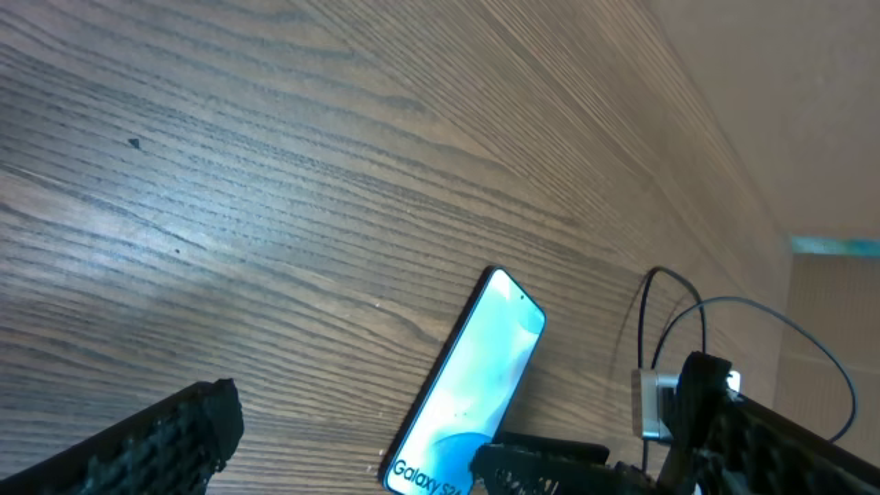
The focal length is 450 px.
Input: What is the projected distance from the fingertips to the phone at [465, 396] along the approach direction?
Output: 6.0 in
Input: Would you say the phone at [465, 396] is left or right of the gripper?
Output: right
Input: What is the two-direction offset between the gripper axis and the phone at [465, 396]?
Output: right: 0.7 in; down: 5.7 in
